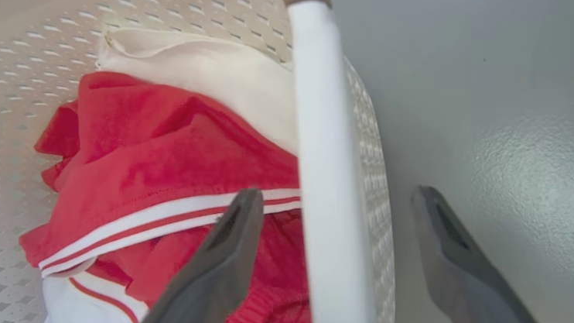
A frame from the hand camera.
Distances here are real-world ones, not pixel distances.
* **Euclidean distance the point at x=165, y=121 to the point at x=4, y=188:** 14.3 cm
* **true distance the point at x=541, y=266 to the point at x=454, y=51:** 14.0 cm
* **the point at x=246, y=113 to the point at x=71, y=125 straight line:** 13.7 cm
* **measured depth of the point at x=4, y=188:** 26.2 cm
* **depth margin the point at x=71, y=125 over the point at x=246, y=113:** 6.4 cm
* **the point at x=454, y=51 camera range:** 23.0 cm
